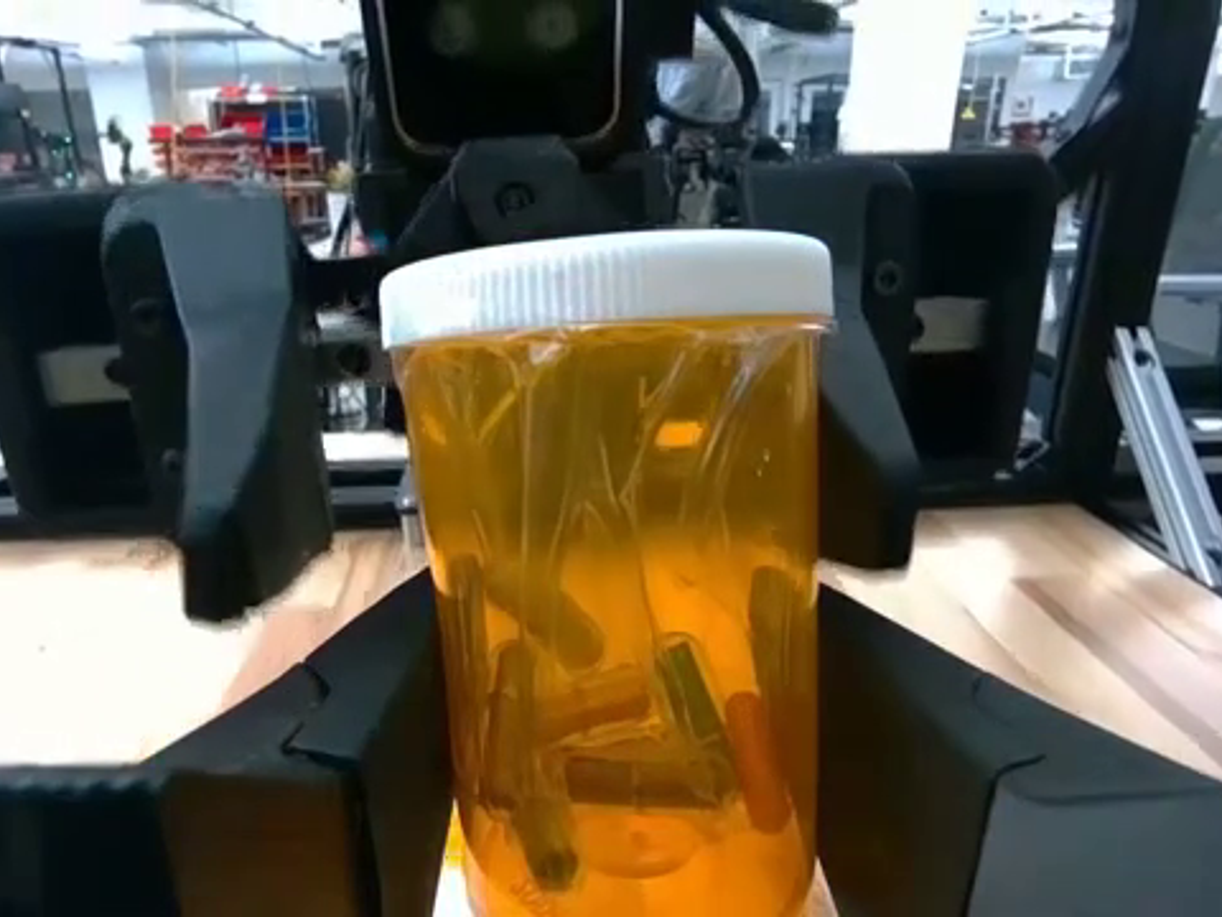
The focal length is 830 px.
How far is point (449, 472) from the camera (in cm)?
8.0
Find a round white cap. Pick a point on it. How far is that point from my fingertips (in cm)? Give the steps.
Where the fingertips would meet: pixel (629, 610), depth ≈ 11.0 cm
Round white cap: pixel (658, 276), depth ≈ 7.2 cm
Ahead = object depth − fingertip depth = 7.2 − 11.0 = -3.8 cm
Right of the fingertips ≈ -0.1 cm
Down from the fingertips ≈ -3.6 cm
Total distance = √(ahead² + right² + down²) = √((-3.8)² + (-0.1)² + (-3.6)²) = 5.2 cm
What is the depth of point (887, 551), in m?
0.077
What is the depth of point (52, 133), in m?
4.066
